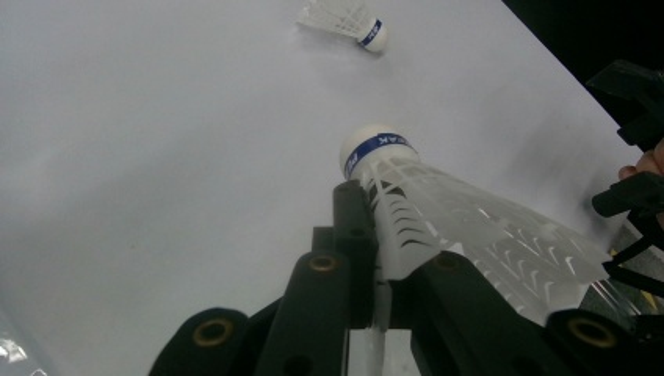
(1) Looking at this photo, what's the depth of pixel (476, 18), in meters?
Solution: 0.396 metres
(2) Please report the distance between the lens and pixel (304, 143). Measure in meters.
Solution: 0.260 metres
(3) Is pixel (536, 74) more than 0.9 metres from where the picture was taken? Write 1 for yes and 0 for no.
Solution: 0
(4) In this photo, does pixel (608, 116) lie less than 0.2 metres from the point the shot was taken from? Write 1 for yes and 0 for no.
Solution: 0
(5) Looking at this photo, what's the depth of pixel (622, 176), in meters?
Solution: 0.296 metres
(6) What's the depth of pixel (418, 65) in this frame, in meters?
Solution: 0.335 metres
